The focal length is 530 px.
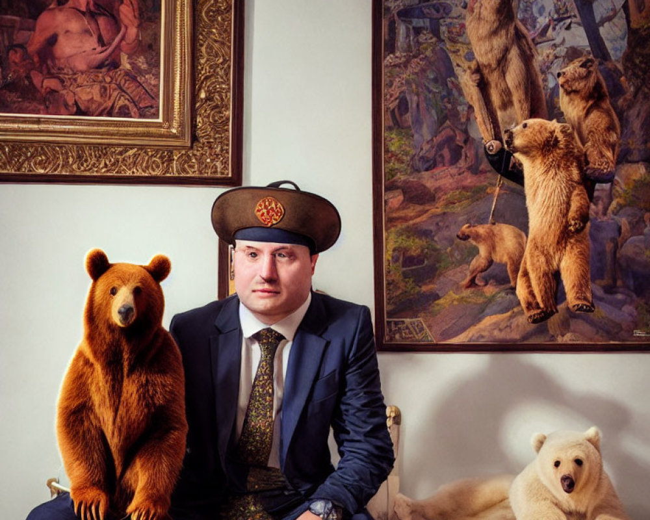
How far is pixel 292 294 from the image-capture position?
1508mm

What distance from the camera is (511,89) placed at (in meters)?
2.42

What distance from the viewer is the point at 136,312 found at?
125cm

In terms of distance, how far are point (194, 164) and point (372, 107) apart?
83 centimetres

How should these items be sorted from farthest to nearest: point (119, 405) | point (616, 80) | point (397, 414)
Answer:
point (616, 80) → point (397, 414) → point (119, 405)

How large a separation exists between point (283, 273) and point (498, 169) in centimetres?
137

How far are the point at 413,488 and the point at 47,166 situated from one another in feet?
6.77

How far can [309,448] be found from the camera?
61.0 inches

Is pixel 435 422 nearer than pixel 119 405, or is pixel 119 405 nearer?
pixel 119 405

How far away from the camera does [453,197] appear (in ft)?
7.85

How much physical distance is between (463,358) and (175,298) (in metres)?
1.28

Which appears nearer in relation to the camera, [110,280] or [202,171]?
[110,280]

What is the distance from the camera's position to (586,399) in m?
2.37

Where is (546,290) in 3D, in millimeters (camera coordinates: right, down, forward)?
(988, 138, 2375)

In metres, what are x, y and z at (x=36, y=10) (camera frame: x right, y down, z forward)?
(-1.23, -1.06, 2.27)

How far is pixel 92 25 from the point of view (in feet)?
7.50

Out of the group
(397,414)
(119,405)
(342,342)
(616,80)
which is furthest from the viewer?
(616,80)

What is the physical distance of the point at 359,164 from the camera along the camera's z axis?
2.37 m

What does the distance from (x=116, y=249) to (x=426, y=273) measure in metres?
1.34

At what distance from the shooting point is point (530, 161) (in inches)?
95.1

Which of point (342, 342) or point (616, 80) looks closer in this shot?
point (342, 342)

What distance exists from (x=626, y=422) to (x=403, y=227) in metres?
1.33

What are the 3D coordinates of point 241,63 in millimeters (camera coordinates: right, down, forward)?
(-365, -860, 2326)
